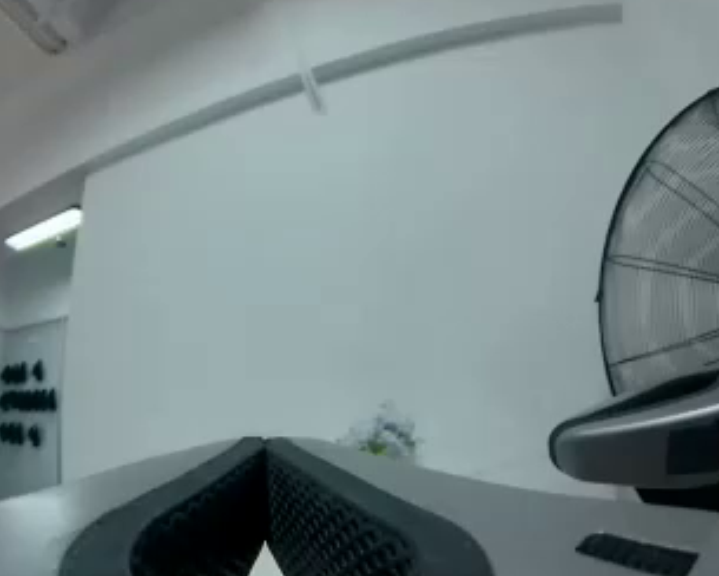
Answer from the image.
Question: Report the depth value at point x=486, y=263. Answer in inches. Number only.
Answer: 35.1

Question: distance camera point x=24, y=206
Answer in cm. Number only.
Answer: 122.9

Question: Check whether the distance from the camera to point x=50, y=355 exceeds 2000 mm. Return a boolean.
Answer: True

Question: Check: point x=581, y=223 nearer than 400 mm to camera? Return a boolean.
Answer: False

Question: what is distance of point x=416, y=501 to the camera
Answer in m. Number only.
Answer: 0.077

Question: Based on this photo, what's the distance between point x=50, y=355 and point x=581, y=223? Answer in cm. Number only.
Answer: 439.1

